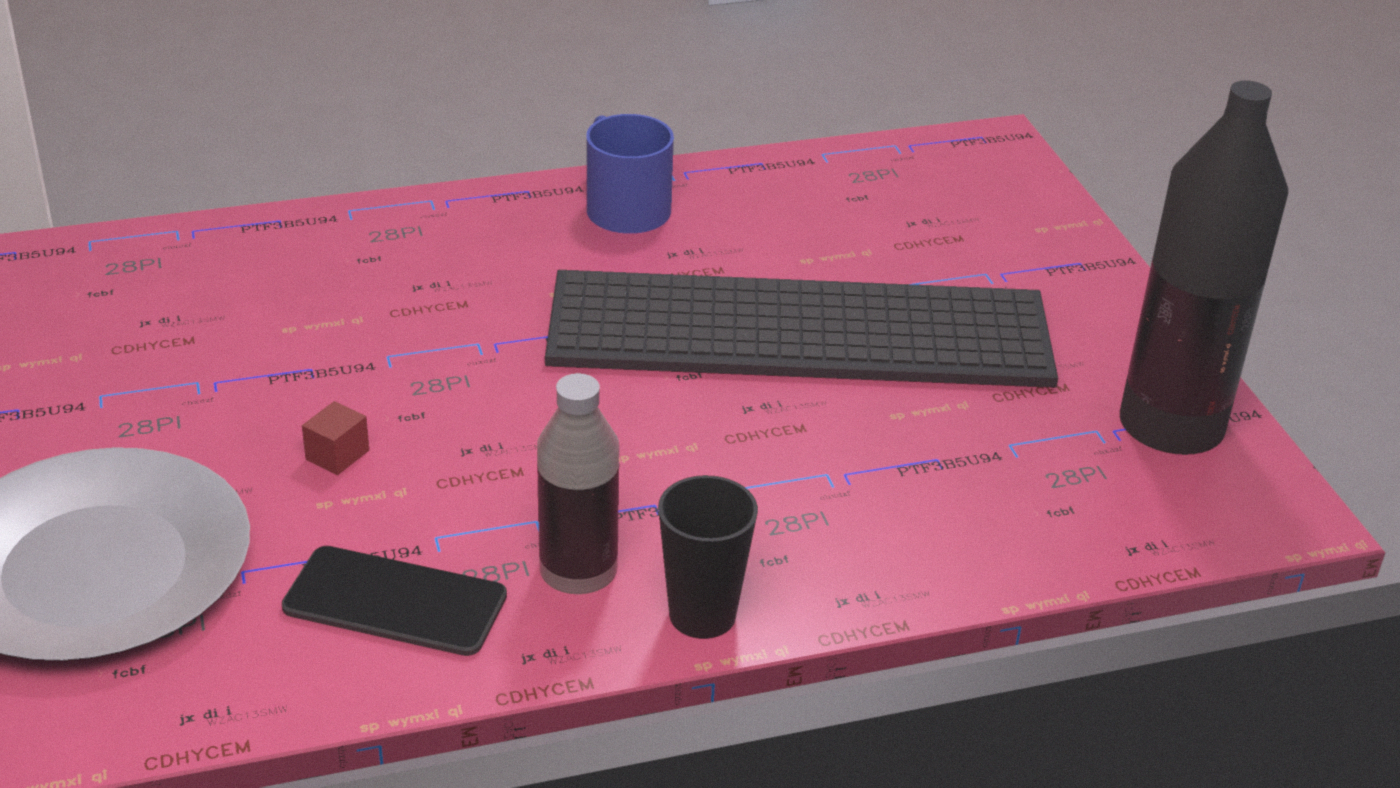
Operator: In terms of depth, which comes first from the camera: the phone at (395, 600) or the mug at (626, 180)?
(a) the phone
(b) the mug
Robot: a
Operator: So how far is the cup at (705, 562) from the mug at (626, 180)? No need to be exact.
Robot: 2 feet
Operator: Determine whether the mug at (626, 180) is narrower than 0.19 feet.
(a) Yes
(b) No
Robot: b
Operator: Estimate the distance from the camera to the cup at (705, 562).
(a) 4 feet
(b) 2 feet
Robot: a
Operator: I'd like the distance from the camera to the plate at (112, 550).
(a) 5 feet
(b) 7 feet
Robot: a
